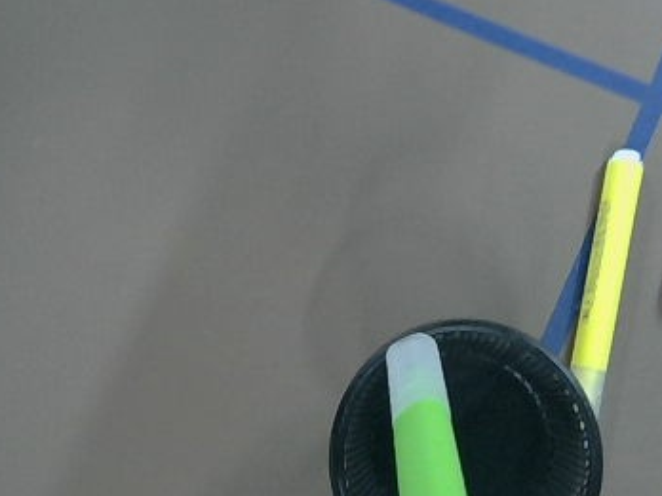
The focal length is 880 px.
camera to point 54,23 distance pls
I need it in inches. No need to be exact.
17 in
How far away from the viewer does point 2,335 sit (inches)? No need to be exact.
16 in
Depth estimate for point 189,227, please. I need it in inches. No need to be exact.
16 in
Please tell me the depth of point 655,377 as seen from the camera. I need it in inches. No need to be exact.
15 in
